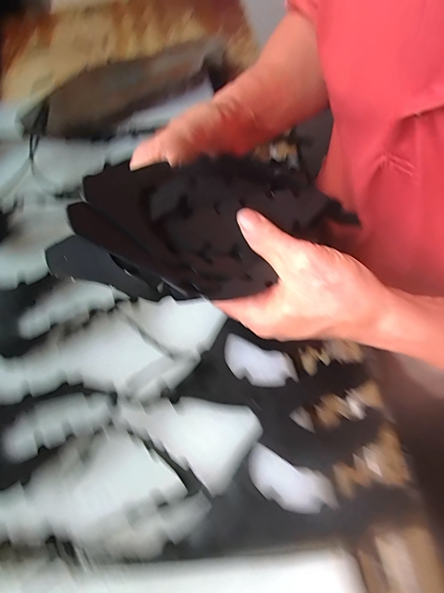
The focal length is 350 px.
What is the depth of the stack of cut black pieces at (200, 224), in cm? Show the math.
Opposite edges: (69, 222), (358, 222)
Physical size ≈ 20.5 cm
Size in pixels = 358 − 69 = 289 px
Distance from the camera = focal length × physical size / size in pixels = 350 × 20.5 / 289 = 24.8 cm
